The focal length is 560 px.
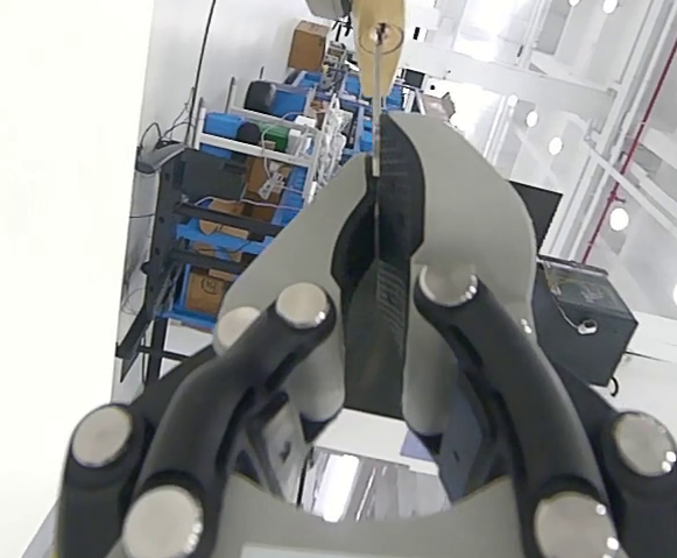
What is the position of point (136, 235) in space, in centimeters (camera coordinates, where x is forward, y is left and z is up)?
(280.7, 97.9, 21.6)

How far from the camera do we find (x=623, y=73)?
628.3cm

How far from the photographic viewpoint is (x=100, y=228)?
47.6 centimetres

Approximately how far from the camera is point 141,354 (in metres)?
3.833

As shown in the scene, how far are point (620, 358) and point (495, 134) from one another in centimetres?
430.8

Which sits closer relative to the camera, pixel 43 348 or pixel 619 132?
pixel 43 348

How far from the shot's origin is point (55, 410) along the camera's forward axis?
0.515 meters

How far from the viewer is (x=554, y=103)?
655.9cm

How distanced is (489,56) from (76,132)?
7528 millimetres

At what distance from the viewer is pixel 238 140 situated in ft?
11.097

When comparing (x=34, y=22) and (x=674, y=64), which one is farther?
(x=674, y=64)

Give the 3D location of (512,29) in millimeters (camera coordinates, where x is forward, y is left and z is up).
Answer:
(6698, -2338, 3216)

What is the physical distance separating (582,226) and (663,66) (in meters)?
2.166

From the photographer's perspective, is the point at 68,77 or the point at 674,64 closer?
the point at 68,77

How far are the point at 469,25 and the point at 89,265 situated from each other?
7267 mm

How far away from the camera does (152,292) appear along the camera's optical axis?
2.861 metres

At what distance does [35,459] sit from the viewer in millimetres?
509
